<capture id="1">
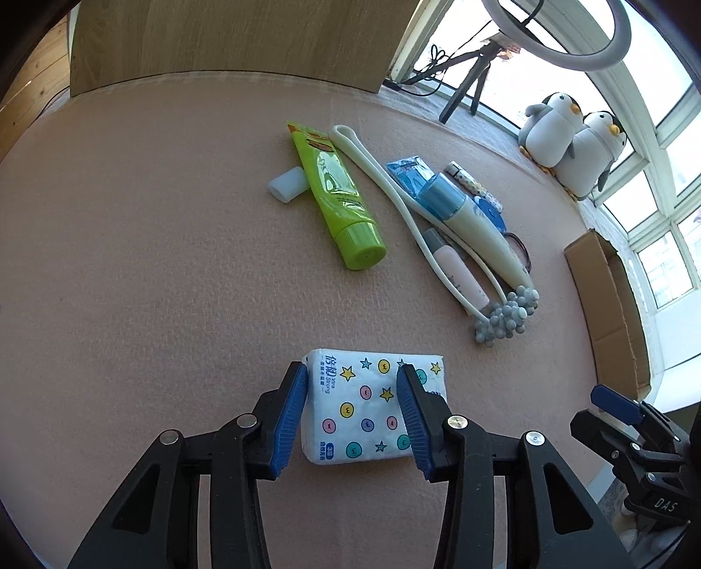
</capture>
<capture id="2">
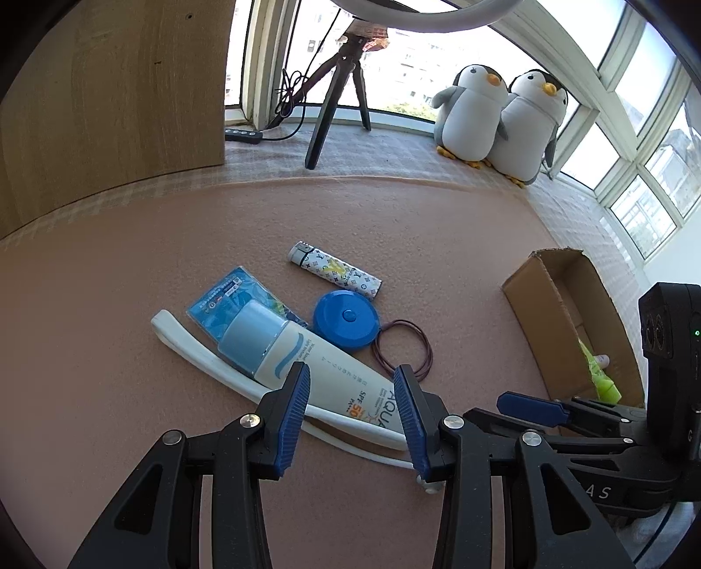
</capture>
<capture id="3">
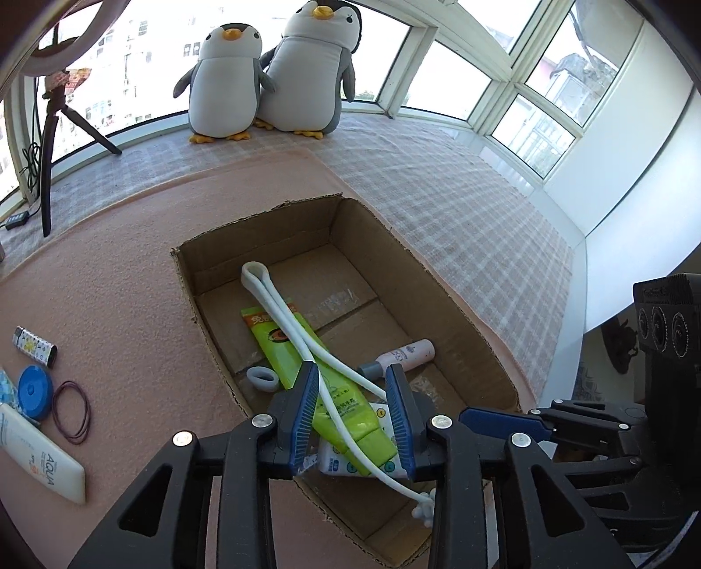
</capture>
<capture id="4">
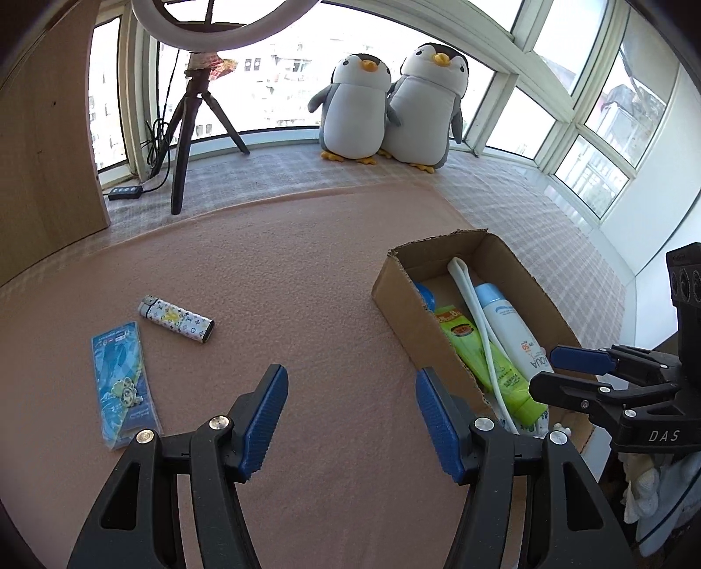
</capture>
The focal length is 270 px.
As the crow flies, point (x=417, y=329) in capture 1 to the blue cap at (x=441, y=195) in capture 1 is 4.0 inches.
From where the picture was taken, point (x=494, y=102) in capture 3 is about 36.1 inches away.
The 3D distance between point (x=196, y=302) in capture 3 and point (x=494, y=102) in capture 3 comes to 57.2 inches.
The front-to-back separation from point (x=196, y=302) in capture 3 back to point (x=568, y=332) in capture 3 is 7.2 inches.
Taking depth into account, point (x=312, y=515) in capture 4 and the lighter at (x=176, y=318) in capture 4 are 7.7 inches apart.
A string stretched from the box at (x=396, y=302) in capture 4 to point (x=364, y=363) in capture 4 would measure 2.4 inches.
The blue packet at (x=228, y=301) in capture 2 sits 7.3 inches from the camera.
